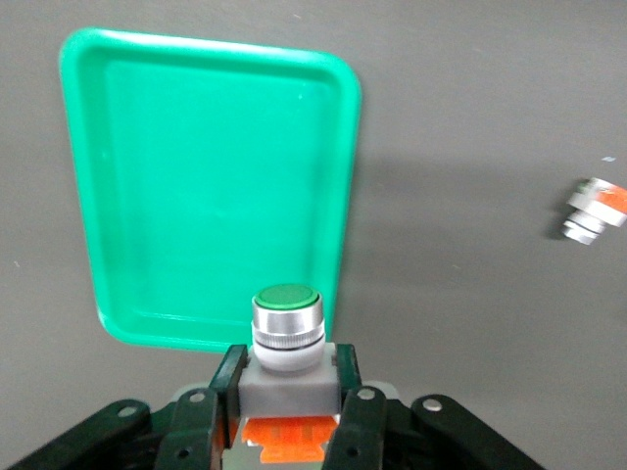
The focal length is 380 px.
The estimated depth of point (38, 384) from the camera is 516 mm.
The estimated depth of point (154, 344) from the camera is 456 mm.
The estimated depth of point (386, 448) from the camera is 105 mm.
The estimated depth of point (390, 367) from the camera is 492 mm.
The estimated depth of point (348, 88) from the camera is 332 mm.
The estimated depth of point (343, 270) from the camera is 437 mm.
